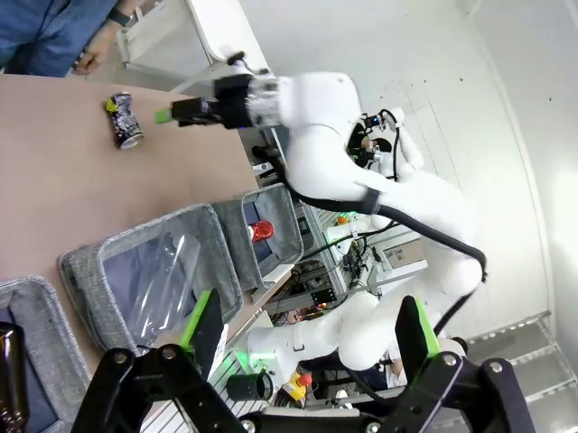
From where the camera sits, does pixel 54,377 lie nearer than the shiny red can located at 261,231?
yep
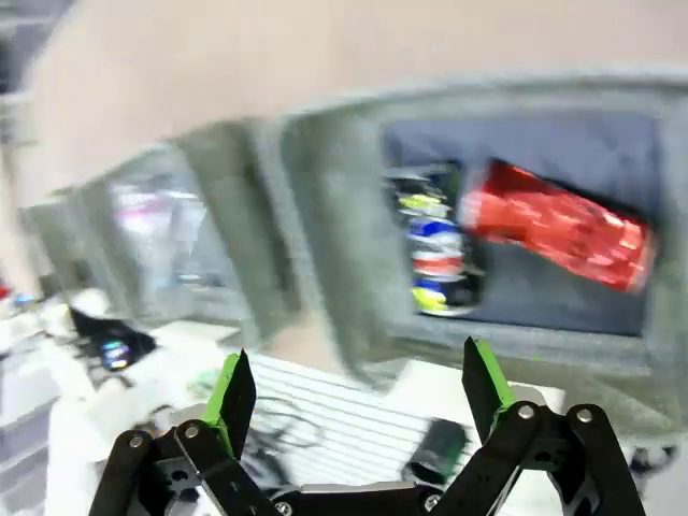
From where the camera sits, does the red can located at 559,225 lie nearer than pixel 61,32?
yep
